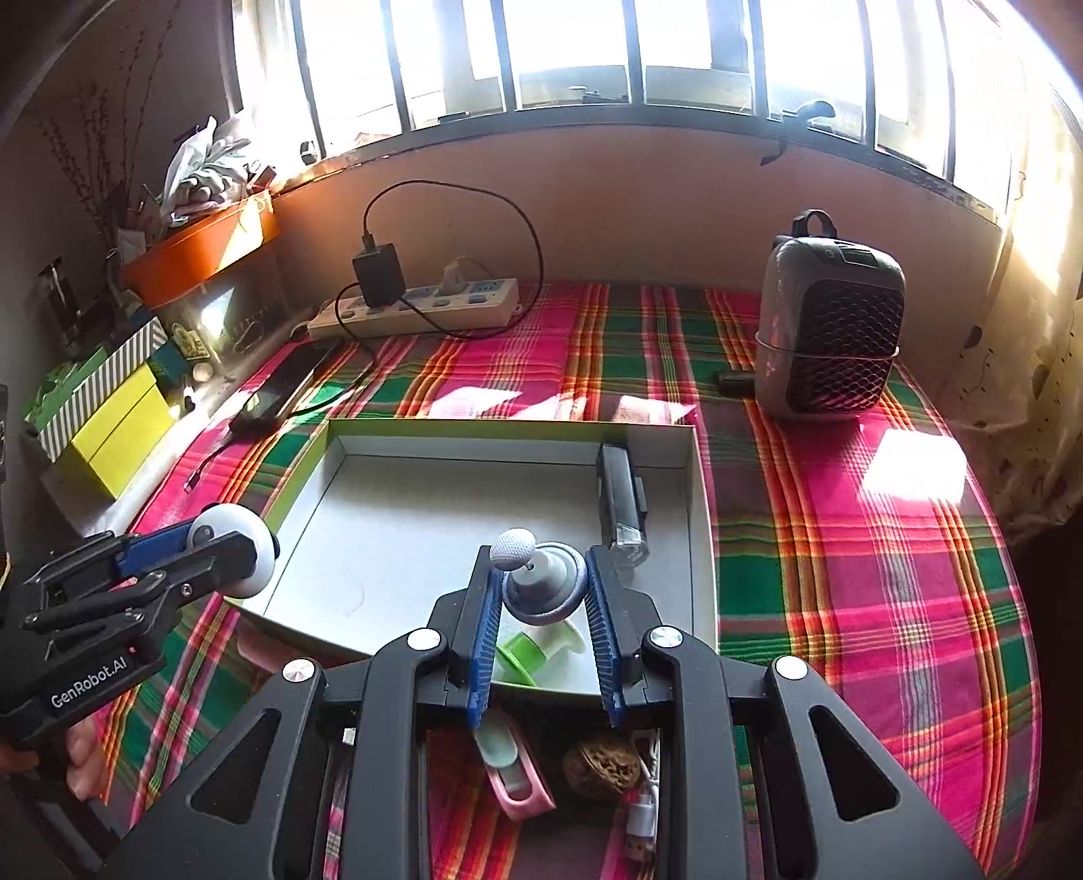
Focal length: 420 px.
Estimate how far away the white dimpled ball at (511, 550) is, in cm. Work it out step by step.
Real span ≈ 1.2 cm
Edge pixels: (500, 569), (525, 529)
Apparent span = √((525 − 500)² + (569 − 529)²) = 47 px
Depth = focal length × real span / apparent span = 420 × 1.2 / 47 = 10.7 cm
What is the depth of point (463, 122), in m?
0.363
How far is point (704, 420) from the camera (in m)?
0.279
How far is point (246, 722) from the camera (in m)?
0.048
